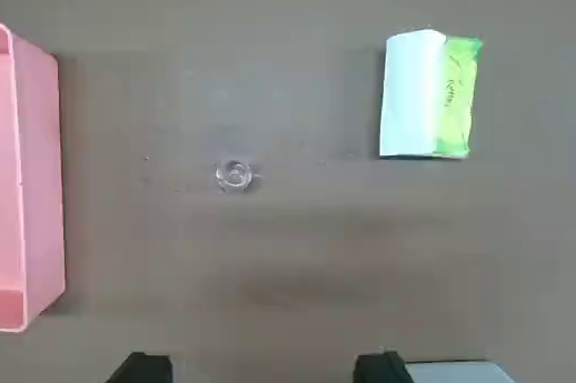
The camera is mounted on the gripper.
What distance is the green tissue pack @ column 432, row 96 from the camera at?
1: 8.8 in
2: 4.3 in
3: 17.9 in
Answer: 3
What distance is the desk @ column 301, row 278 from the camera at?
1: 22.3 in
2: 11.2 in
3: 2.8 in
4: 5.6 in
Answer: 1
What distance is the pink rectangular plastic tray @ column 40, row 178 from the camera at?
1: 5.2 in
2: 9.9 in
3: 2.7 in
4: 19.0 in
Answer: 4
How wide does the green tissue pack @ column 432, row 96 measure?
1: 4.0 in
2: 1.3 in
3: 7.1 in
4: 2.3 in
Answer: 1
